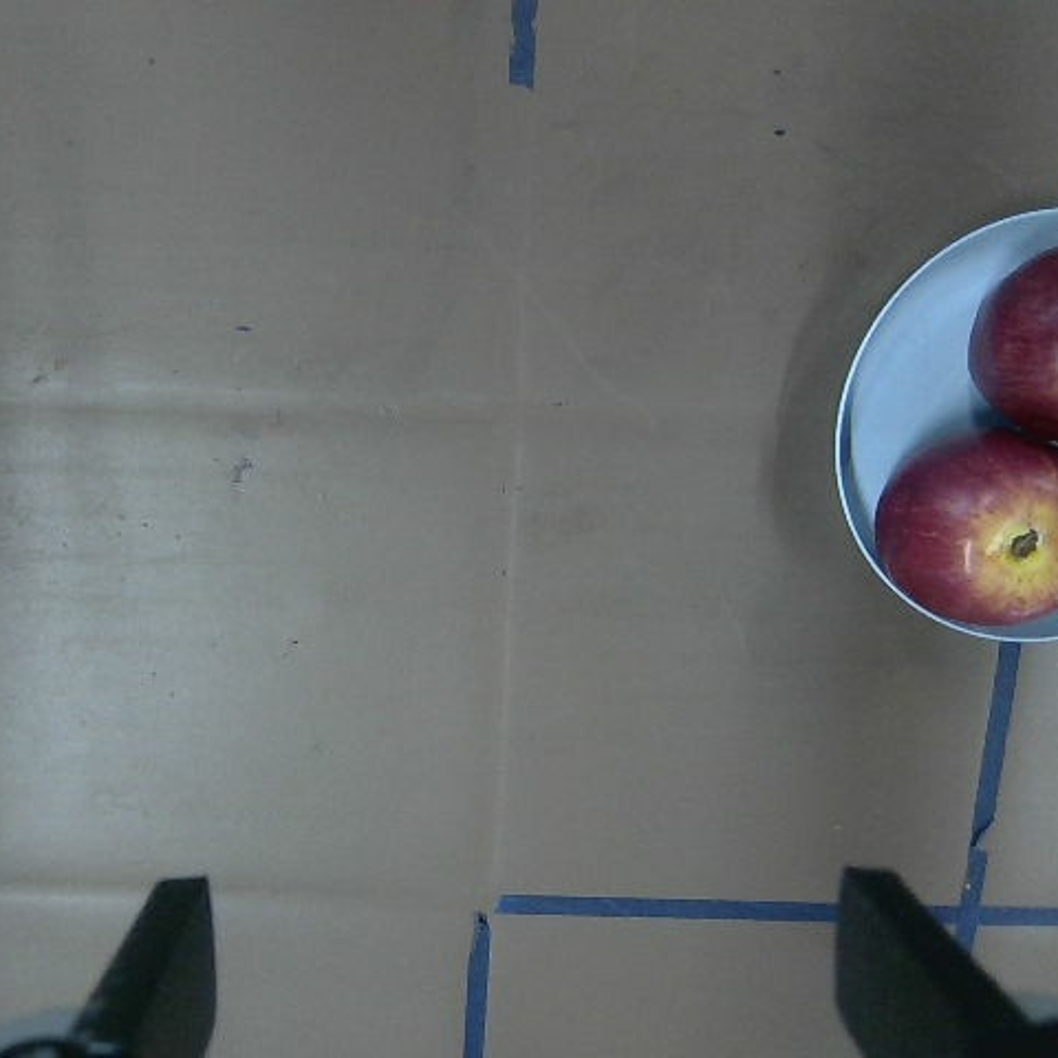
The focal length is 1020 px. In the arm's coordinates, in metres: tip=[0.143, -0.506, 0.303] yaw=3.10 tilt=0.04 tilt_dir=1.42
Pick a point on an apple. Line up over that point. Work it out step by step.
Apple: at (990, 519)
Spot straight below the gripper: (475, 566)
Error right in the picture ≈ 0.195 m
Error up in the picture ≈ 0.029 m
Picture right, in the arm's axes = (cos(yaw), sin(yaw)) = (cos(3.10), sin(3.10)) = (-0.999, 0.042)
Picture up, in the arm's axes = (-sin(yaw), cos(yaw)) = (-0.042, -0.999)
Move = error right · picture right + error up · picture up = 0.195 · (-0.999, 0.042) + 0.029 · (-0.042, -0.999) = (-0.196, -0.021) m
Goal = tip + move = (0.143, -0.506) + (-0.196, -0.021) = (-0.053, -0.527) m
Distance to move = √((-0.196)² + (-0.021)²) = 0.197 m
Lined up to begin with (within 0.02 m)? 0.197 ≥ 0.02, so no
